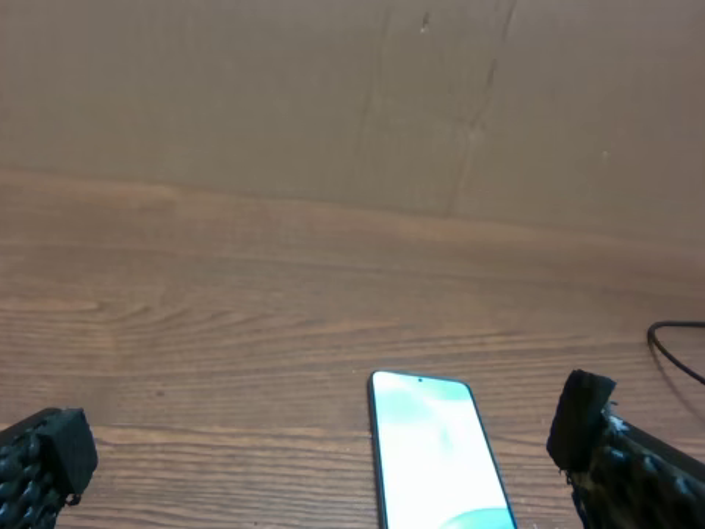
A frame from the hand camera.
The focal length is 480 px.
- fingers to the phone at x=441, y=490 forward along the tool axis: 11.9 cm
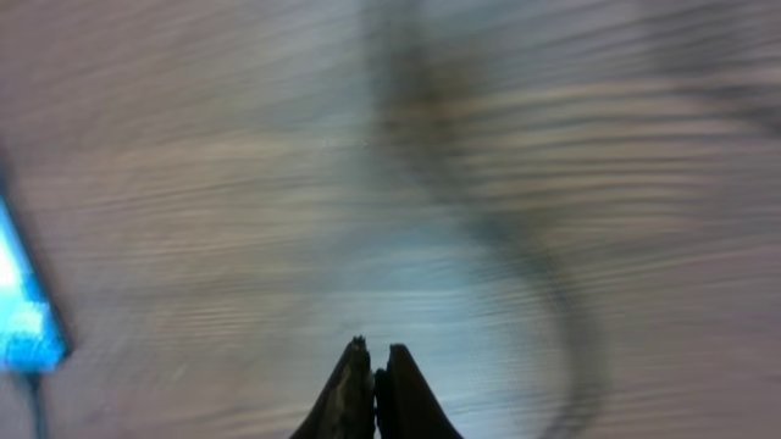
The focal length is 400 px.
- fingers to the phone at x=33, y=346 forward along the tool axis: 10.1 cm
